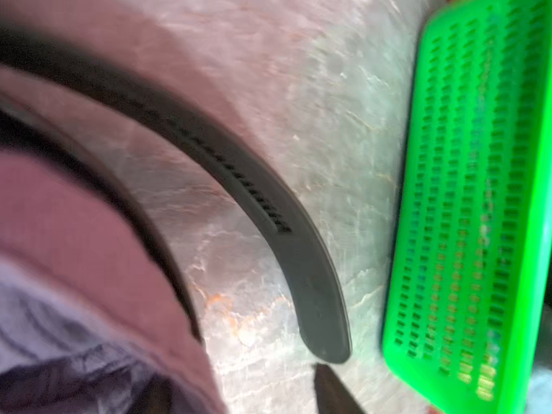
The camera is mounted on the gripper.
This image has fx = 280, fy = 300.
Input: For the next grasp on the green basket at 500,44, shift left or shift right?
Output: right
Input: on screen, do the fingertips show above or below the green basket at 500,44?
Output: below
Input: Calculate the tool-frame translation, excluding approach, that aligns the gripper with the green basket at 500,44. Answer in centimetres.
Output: right: 16.1 centimetres; up: 10.7 centimetres
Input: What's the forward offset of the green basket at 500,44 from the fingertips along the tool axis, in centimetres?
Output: roughly 14.2 centimetres
